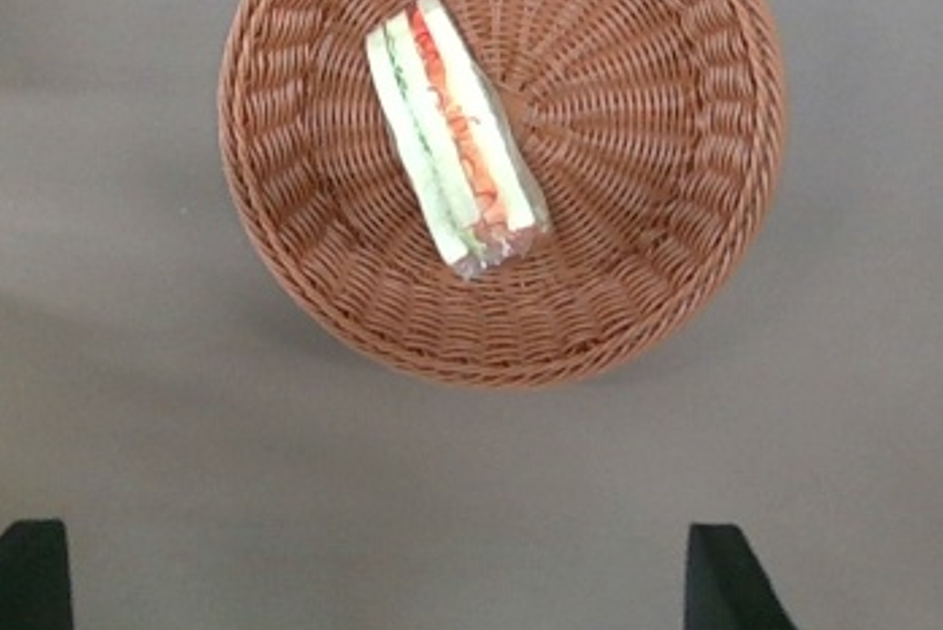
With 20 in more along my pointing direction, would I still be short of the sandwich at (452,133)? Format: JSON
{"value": false}

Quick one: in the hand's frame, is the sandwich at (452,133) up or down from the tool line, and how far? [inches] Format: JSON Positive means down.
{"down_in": -1.1}

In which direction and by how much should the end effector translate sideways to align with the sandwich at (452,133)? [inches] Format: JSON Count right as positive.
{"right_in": 0.3}

